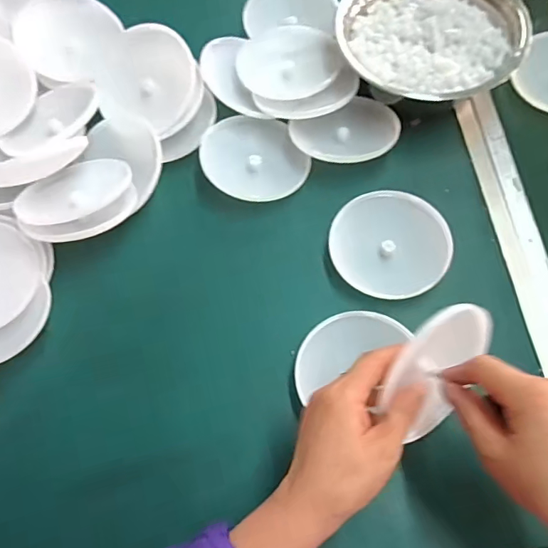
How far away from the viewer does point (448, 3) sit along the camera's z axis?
0.545 metres

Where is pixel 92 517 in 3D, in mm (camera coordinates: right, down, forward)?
(-177, 238, 434)

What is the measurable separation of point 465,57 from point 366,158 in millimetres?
147

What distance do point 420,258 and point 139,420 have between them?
33.7 cm

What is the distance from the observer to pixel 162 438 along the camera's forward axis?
50.1 cm

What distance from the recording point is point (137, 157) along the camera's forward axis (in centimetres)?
51.4

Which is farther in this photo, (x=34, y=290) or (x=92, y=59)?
(x=92, y=59)

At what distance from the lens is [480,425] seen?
294 millimetres

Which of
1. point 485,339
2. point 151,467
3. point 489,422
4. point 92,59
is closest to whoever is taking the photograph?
point 489,422

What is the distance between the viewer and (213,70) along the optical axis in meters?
0.532

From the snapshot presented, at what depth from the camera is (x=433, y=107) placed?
1.780 ft

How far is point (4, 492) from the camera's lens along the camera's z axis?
38.8cm

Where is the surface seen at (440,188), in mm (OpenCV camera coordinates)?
(173, -86, 505)

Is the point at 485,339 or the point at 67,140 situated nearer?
the point at 485,339

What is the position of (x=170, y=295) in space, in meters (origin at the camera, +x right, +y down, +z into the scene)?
(-0.118, 0.027, 0.532)

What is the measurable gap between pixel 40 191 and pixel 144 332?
175 mm

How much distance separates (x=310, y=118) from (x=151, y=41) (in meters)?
0.185

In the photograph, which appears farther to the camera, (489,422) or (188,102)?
(188,102)

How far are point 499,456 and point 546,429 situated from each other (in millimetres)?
33

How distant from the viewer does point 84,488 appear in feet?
1.441

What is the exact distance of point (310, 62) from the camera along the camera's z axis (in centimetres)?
54.5

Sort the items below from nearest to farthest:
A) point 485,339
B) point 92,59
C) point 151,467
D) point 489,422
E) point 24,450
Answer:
point 489,422, point 485,339, point 24,450, point 151,467, point 92,59

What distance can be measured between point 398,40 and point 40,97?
39.2cm
